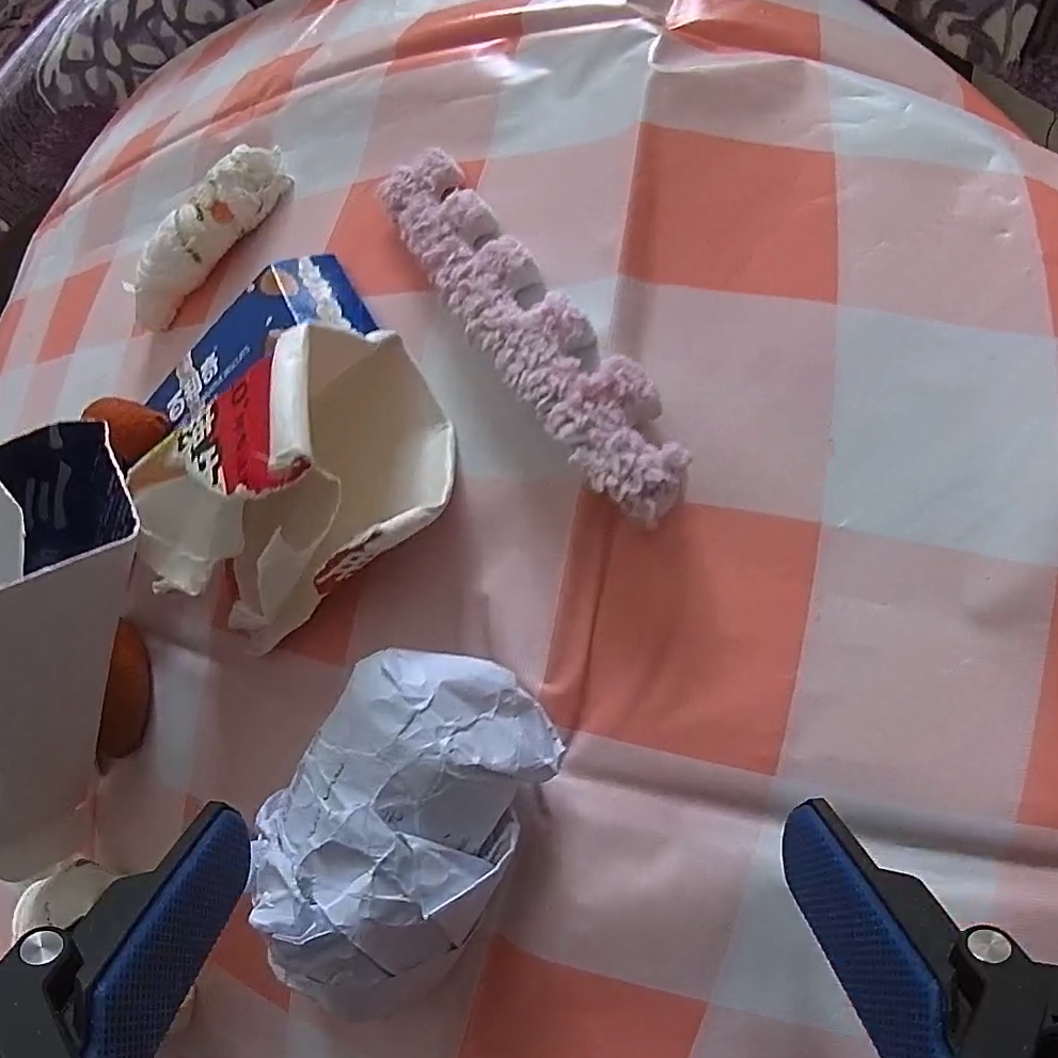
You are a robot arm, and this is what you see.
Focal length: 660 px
- For a two-finger grasp, how wide is the crumpled paper ball at (404, 839) (inches)? Reply in plain English.
- The crumpled paper ball at (404, 839) has a width of 1.9 in.
- camera to the wrapped tissue roll at (211, 231) distance pls
Give it in inches. Reply in plain English.
- Seen from the camera, the wrapped tissue roll at (211, 231) lies at a depth of 7.9 in.
- the depth at the purple fuzzy strip at (532, 337) (inches)? Reply in plain English.
- From where the picture was taken, the purple fuzzy strip at (532, 337) is about 5.8 in away.
- The crumpled paper ball at (404, 839) — depth (inches)? Reply in plain English.
- The camera depth at the crumpled paper ball at (404, 839) is 4.7 in.
- Find the distance between the crumpled paper ball at (404, 839) and the purple fuzzy strip at (532, 337). Give it in inches. Reply in plain English.
- The real-world distance between the crumpled paper ball at (404, 839) and the purple fuzzy strip at (532, 337) is approximately 4.6 in.
